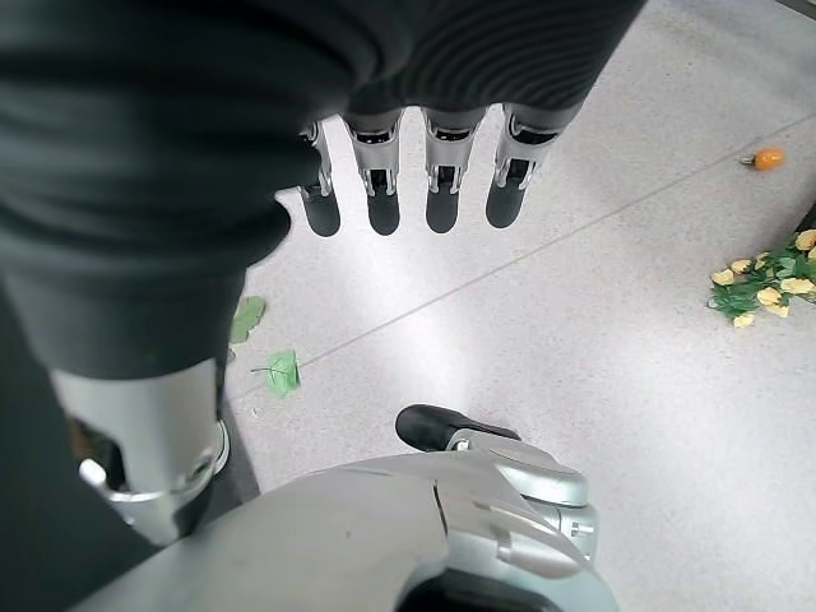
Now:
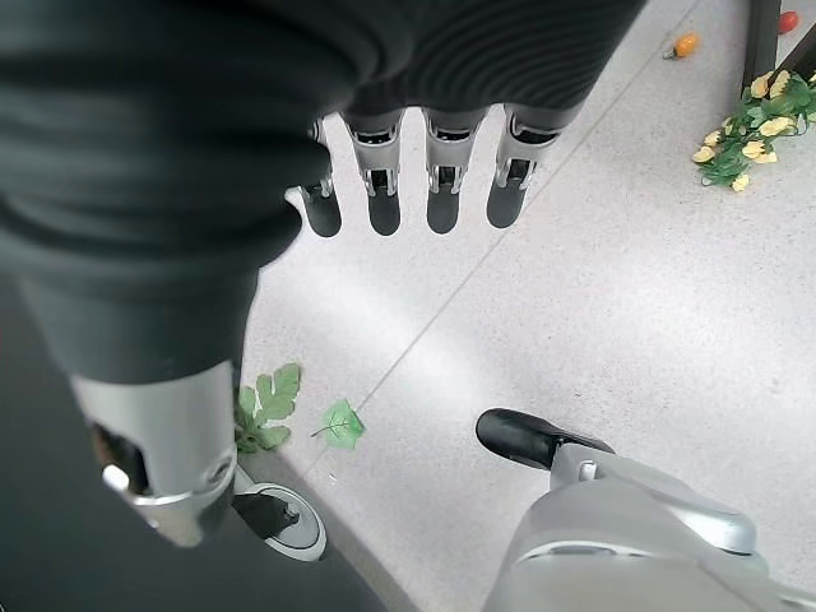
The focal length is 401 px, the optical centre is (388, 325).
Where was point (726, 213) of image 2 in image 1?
[714, 342]
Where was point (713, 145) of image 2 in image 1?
[737, 273]
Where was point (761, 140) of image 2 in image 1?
[780, 292]
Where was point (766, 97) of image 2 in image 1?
[806, 254]
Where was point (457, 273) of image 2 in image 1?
[443, 283]
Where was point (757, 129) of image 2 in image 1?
[780, 281]
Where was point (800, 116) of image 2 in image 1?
out of view
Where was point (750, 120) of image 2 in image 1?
[780, 268]
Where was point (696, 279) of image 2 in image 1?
[652, 390]
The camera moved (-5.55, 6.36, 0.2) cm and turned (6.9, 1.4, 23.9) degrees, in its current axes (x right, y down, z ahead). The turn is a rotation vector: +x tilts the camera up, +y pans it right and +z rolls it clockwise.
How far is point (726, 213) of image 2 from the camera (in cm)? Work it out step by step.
Same point in image 1: (714, 342)
Lens distortion: small
Corrected for the turn = (714, 342) rotated by (-6.9, -1.4, -23.9) degrees = (685, 260)
Disparity in y = 260 − 213 = 47 px
Pixels from centre = 260 − 325 = -65 px
Depth = (focal length × move down − pixels from centre × move ahead) ÷ disparity = (401 × 6.36 − (-65) × 0.2) ÷ 47 = (2550.36 − (-13)) ÷ 47 = 2563.36 ÷ 47 = 54.5 cm
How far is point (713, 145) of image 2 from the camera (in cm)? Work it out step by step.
Same point in image 1: (737, 273)
Lens distortion: small
Corrected for the turn = (737, 273) rotated by (-6.9, -1.4, -23.9) degrees = (672, 193)
Disparity in y = 193 − 145 = 48 px
Pixels from centre = 193 − 325 = -132 px
Depth = (focal length × move down − pixels from centre × move ahead) ÷ disparity = (401 × 6.36 − (-132) × 0.2) ÷ 48 = (2550.36 − (-26.4)) ÷ 48 = 2576.76 ÷ 48 = 53.7 cm
